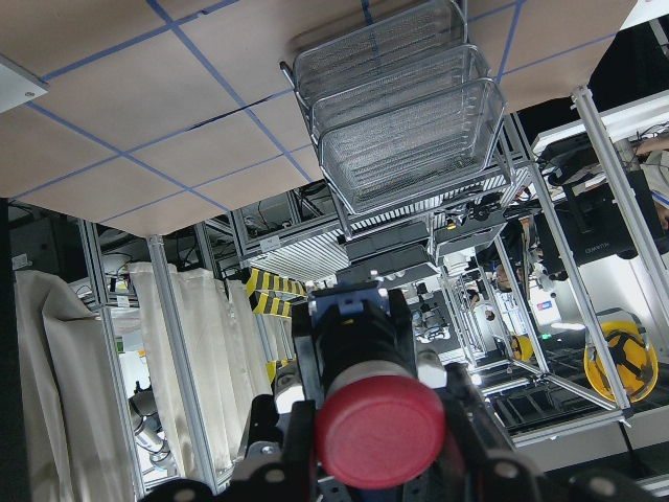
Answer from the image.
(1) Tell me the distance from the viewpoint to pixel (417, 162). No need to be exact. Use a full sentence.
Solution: Relative to the camera, pixel (417, 162) sits at a depth of 866 mm.
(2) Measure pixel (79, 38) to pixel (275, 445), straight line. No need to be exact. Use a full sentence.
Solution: The distance from pixel (79, 38) to pixel (275, 445) is 571 mm.
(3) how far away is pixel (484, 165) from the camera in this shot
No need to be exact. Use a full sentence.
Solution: From where the picture was taken, pixel (484, 165) is about 890 mm away.
